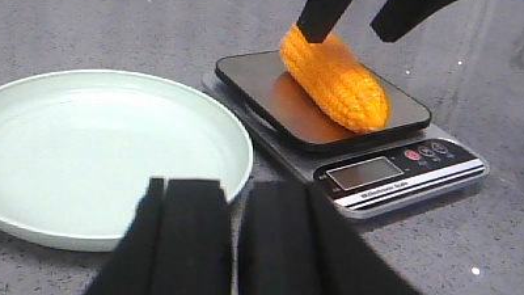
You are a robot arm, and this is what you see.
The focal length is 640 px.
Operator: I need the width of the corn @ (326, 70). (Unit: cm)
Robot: 4.5
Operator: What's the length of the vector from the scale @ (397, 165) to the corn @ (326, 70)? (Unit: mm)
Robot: 86
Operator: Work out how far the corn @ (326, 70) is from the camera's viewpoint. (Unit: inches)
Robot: 18.9
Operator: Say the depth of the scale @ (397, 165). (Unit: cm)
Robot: 45.5
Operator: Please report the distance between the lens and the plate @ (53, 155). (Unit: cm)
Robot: 43.8
